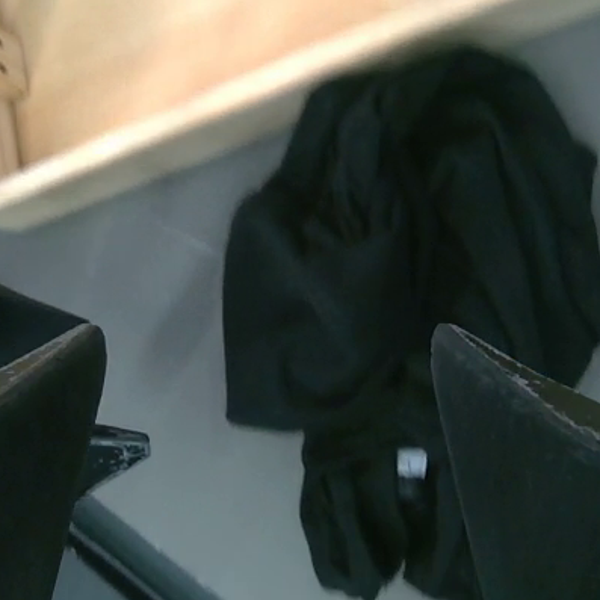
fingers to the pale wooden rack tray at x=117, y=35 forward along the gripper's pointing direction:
30.3 cm.
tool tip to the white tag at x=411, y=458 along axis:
3.4 cm.
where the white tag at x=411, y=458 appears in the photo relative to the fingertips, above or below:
Below.
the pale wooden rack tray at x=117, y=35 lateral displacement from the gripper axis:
Left by 11.1 cm.
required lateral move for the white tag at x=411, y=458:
Right.
